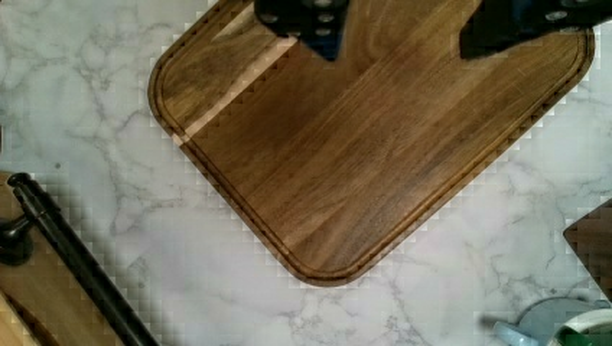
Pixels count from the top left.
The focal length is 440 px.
<question>How far from the camera would you say the handle seen at column 80, row 263 is? Report lengths in centimeters. Answer in JSON.</question>
<answer>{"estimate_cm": 38.5}</answer>
<question>Estimate how far from the lens the tray seen at column 361, row 152 is. Report lengths in centimeters. Answer in JSON.</question>
<answer>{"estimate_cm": 44.5}</answer>
<question>Q: distance between the tray seen at column 361, row 152 and point column 52, row 80? Report lengths in centimeters. Answer in JSON.</question>
<answer>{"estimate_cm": 35.3}</answer>
